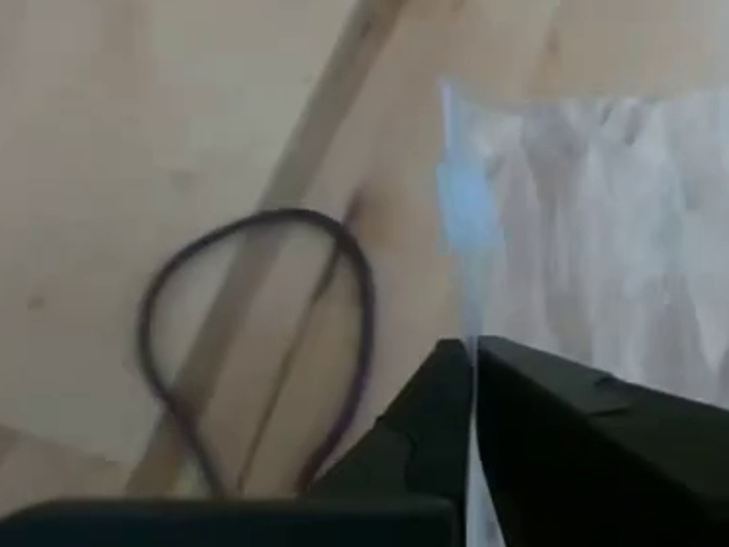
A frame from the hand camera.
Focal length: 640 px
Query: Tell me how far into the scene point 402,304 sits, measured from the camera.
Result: Its depth is about 5.2 in.
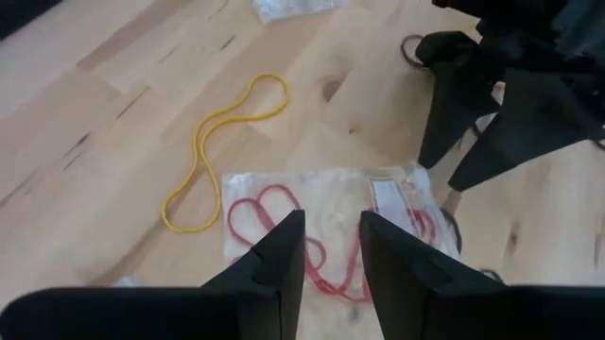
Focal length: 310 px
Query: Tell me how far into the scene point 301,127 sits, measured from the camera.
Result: Its depth is about 9.6 in.
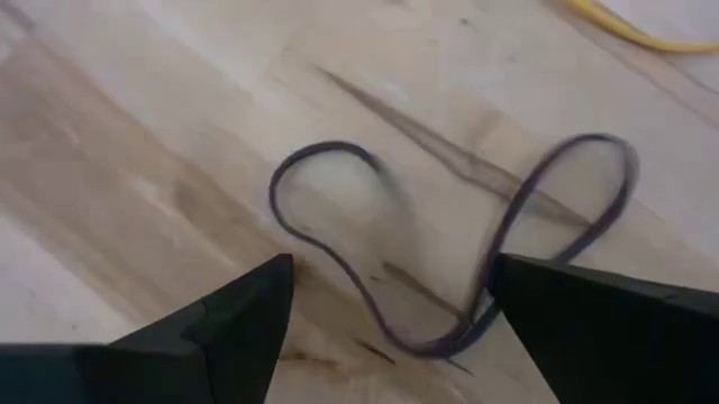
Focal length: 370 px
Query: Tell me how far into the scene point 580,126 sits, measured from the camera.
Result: Its depth is about 4.1 in.
